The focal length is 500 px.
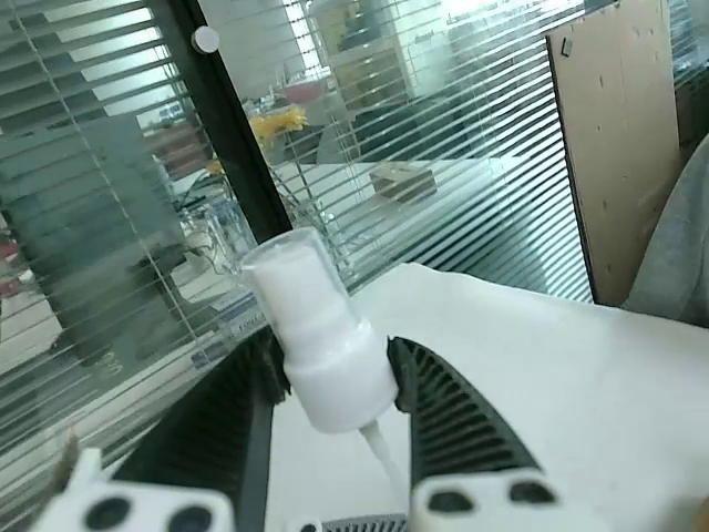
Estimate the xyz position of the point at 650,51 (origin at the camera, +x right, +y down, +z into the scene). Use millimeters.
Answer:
(683, -512, 1192)

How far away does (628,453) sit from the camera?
41.4cm

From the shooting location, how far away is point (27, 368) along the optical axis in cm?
66.4

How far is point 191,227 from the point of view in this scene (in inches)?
29.74

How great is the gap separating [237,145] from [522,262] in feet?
2.440

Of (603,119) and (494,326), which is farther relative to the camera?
(603,119)

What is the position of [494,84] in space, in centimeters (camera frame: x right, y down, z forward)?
(27.2, -37.9, 104.5)

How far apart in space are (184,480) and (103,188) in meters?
0.685

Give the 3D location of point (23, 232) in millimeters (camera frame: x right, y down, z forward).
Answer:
(-435, -44, 640)

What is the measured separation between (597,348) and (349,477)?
29.7cm

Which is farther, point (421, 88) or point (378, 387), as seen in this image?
point (421, 88)

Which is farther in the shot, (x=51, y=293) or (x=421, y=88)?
(x=421, y=88)

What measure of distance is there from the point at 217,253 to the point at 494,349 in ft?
1.469

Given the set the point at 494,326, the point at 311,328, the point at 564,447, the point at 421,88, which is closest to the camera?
the point at 311,328

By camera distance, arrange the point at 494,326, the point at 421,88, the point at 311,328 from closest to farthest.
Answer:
1. the point at 311,328
2. the point at 494,326
3. the point at 421,88

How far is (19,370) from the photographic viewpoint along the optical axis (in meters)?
0.660

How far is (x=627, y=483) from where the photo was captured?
39.0 centimetres

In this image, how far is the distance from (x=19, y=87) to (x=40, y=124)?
4.9 centimetres

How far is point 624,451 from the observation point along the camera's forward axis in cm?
41.6

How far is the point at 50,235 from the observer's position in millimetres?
649

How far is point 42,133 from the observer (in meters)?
0.628

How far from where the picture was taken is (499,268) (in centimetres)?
116.5

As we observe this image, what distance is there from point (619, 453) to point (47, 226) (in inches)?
27.30
